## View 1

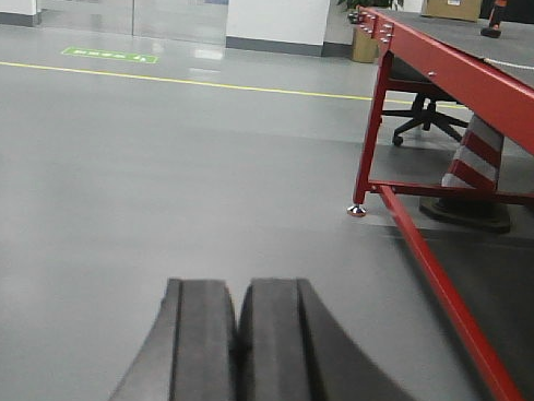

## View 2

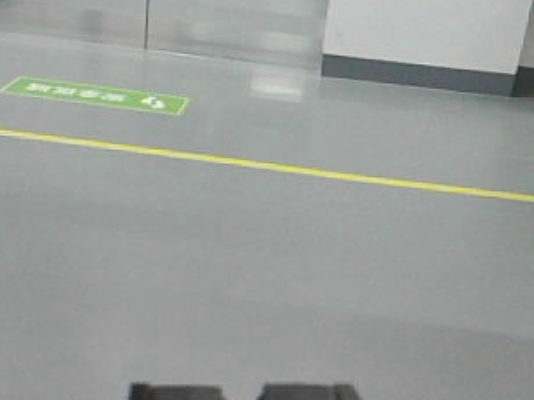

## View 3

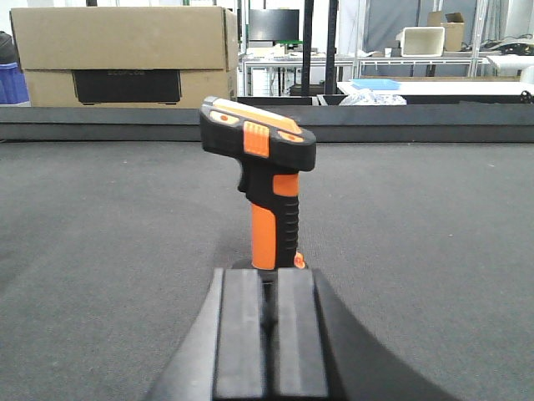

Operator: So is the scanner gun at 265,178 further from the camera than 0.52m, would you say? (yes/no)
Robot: No.
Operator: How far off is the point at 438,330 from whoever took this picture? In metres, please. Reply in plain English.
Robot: Measured from the camera, the point at 438,330 is 0.35m away.
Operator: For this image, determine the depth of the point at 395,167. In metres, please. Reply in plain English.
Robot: The scene depth at the point at 395,167 is 0.78m.
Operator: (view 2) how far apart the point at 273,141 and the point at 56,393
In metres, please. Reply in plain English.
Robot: From the point at 273,141 to the point at 56,393 it is 1.74m.
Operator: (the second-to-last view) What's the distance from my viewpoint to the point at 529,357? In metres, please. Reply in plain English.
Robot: From where the picture was taken, the point at 529,357 is about 1.95m away.
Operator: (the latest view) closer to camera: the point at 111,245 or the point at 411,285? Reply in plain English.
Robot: Of the point at 111,245 and the point at 411,285, nearest the camera position is the point at 411,285.
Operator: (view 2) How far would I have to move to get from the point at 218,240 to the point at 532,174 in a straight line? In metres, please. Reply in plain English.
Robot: In the real scene, the point at 218,240 and the point at 532,174 are separated by 1.37m, point to point.
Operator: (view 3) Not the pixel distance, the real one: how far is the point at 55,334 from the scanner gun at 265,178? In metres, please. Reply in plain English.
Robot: The actual distance between the point at 55,334 and the scanner gun at 265,178 is close to 0.22m.
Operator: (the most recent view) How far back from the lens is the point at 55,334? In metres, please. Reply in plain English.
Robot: Seen from the camera, the point at 55,334 lies at a depth of 0.35m.
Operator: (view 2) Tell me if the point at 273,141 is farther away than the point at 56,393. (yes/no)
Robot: Yes.
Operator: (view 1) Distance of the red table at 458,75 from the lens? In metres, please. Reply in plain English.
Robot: The z-distance from the camera to the red table at 458,75 is 1.40m.
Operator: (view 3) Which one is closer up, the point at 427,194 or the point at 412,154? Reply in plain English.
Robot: Of the point at 427,194 and the point at 412,154, the lower depth value goes to the point at 427,194.
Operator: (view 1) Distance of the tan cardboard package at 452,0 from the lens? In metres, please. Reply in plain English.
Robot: The tan cardboard package at 452,0 appears at a camera distance of 2.22m.
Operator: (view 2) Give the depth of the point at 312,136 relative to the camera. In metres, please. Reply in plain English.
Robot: Looking through the camera, the point at 312,136 is about 3.32m away.
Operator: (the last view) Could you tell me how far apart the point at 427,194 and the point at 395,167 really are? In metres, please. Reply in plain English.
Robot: Taking depth into account, the point at 427,194 and the point at 395,167 are 0.14m apart.
